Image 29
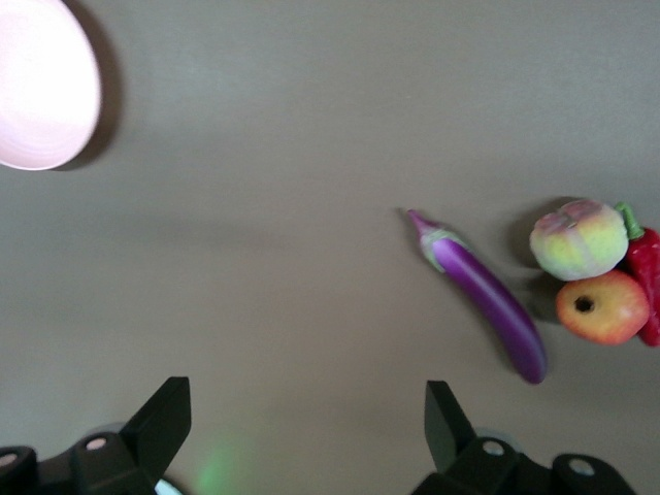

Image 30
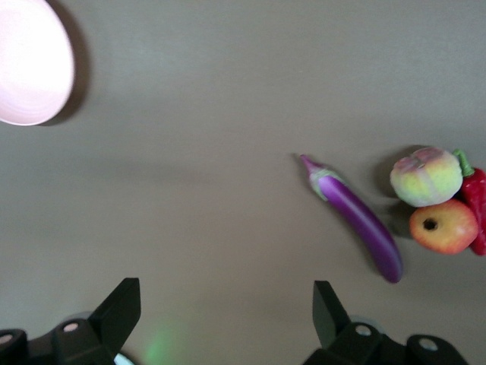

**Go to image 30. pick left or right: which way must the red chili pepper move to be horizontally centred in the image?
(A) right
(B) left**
B

